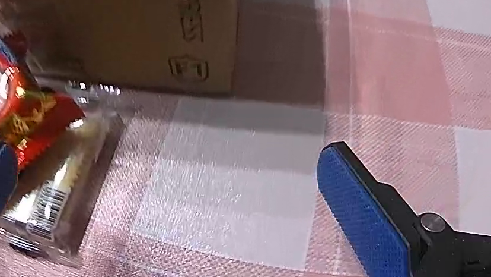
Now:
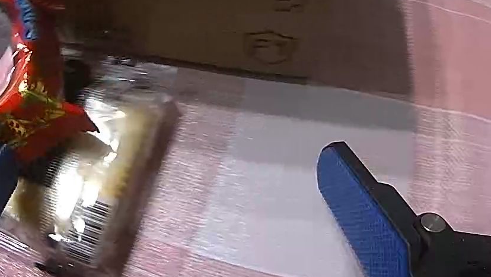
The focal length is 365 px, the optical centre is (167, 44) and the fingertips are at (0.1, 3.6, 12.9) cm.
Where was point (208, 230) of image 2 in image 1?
[145, 216]
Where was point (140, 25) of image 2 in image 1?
[90, 57]
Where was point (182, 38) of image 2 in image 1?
[122, 65]
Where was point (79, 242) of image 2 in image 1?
[42, 221]
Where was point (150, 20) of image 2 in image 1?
[97, 52]
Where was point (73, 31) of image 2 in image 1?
[40, 64]
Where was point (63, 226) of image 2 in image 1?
[29, 211]
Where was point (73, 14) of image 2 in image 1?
[41, 49]
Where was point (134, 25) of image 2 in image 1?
[85, 56]
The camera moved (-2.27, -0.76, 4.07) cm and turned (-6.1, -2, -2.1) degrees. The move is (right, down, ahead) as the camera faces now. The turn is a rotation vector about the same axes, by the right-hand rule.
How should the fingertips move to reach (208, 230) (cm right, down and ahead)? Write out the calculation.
In image 1: (145, 216)
Lens distortion: noticeable, but triangulation still works here
Without the rotation = (145, 216) rotated by (6.1, 2, 2.1) degrees = (153, 170)
Parallax in y = 170 - 230 = -60 px
Pixels from centre = 170 - 44 = 126 px
Depth = (focal length · move down - pixels from centre · move ahead) / parallax = (365 · (-0.76) - 126 · 4.07) / (-60) = (-277.4 - 512.82) / (-60) = -790.22 / (-60) = 13.2 cm
Right of the camera ≈ 1.6 cm
Down from the camera ≈ 7.4 cm
Offset = (right, down, depth) - fingertips = (1.6, 7.4, 13.2) - (0.1, 3.6, 12.9) = (1.5, 3.8, 0.3) cm
Would the fingertips close on that exact spot? no
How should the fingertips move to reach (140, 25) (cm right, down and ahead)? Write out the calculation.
In image 1: (90, 57)
Lens distortion: small
Without the rotation = (90, 57) rotated by (6.1, 2, 2.1) degrees = (103, 16)
Parallax in x = 103 - 140 = -37 px
Pixels from centre = 103 - 167 = -64 px
Depth = (focal length · move right - pixels from centre · move ahead) / parallax = (365 · (-2.27) - (-64) · 4.07) / (-37) = (-828.55 - (-260.48)) / (-37) = -568.07 / (-37) = 15.4 cm
Right of the camera = (x - centre x) · depth / focal length = (140 - 167) · 15.4 / 365 = -1.1 cm
Down from the camera = (y - centre y) · depth / focal length = (25 - 44) · 15.4 / 365 = -0.8 cm
Offset = (right, down, depth) - fingertips = (-1.1, -0.8, 15.4) - (0.1, 3.6, 12.9) = (-1.2, -4.4, 2.5) cm
Would the fingertips close on that exact spot? no
